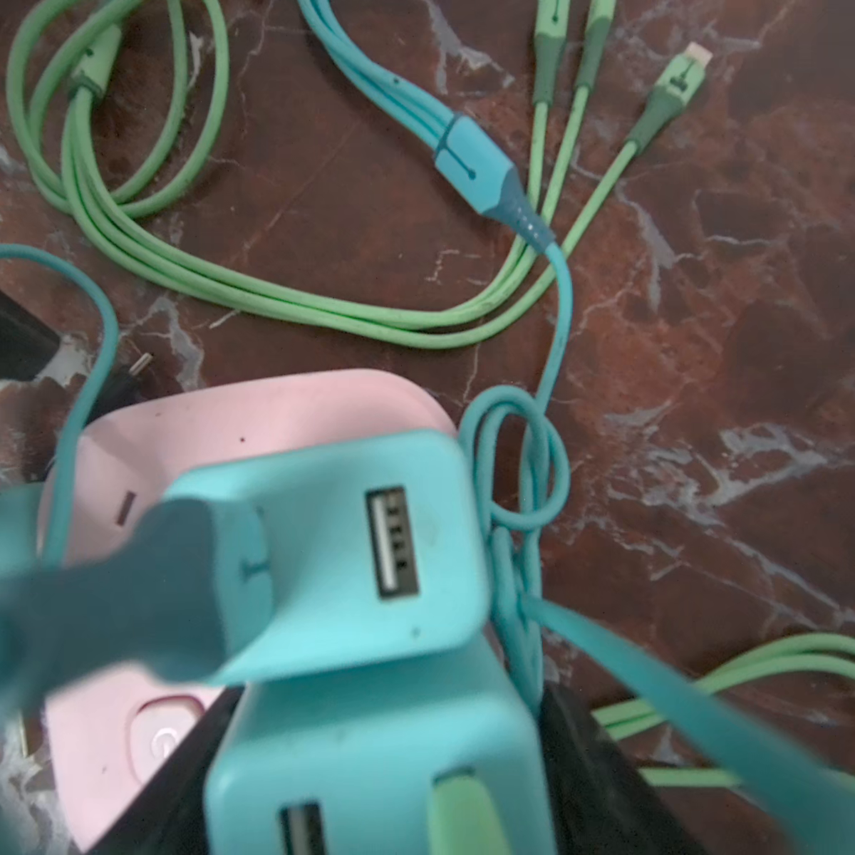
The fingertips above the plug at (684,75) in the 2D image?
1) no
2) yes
1)

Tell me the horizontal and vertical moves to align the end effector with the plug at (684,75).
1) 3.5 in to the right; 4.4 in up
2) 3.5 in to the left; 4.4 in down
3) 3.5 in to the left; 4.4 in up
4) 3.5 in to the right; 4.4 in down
1)

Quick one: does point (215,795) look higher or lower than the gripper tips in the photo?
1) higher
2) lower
2)

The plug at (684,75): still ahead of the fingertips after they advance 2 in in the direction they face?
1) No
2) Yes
2)

